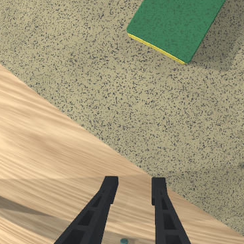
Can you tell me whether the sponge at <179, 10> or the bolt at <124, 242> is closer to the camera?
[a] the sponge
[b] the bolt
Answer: [a] the sponge
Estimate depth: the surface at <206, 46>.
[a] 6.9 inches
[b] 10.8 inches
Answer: [a] 6.9 inches
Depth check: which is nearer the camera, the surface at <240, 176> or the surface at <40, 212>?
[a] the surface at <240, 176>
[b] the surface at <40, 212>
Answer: [a] the surface at <240, 176>
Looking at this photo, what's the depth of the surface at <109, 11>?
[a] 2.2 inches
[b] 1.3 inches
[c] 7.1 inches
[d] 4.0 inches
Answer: [c] 7.1 inches
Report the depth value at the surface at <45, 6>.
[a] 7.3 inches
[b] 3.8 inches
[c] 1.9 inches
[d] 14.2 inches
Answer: [a] 7.3 inches
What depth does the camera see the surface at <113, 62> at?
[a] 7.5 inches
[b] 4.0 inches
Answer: [a] 7.5 inches
